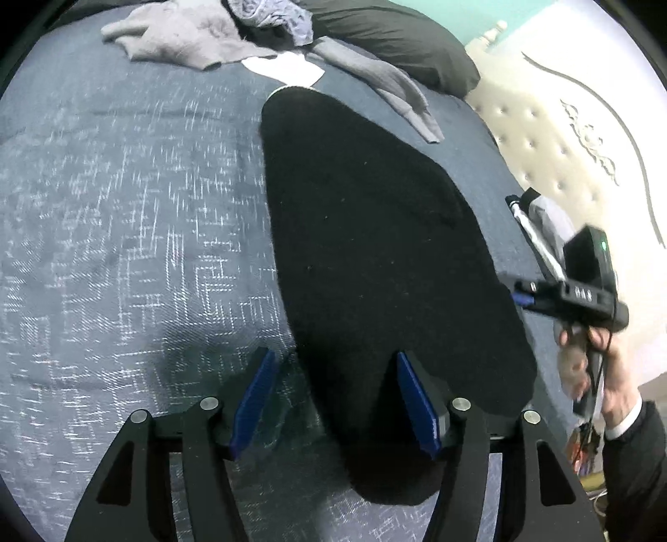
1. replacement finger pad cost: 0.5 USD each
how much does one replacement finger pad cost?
A replacement finger pad costs 0.5 USD.
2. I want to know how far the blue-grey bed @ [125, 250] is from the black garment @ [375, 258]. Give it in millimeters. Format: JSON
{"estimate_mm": 150}
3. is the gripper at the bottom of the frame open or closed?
open, jaws apart
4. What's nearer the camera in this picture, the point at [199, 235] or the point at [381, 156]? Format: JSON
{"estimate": "point at [199, 235]"}
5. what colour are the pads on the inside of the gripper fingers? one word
Blue
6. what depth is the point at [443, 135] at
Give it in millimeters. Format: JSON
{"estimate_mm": 457}
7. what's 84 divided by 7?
84 divided by 7 is 12.
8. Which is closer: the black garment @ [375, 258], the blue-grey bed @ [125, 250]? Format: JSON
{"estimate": "blue-grey bed"}
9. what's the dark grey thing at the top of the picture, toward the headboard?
a pillow
